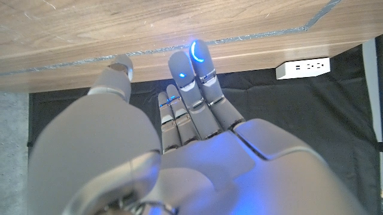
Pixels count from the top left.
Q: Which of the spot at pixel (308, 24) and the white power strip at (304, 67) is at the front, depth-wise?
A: the spot at pixel (308, 24)
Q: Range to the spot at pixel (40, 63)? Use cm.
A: 38 centimetres
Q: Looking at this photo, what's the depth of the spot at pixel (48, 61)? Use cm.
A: 37 centimetres
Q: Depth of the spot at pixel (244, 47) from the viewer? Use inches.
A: 14 inches
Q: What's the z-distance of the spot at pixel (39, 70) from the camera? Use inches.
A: 17 inches
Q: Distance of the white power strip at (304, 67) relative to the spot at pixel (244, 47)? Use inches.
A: 11 inches
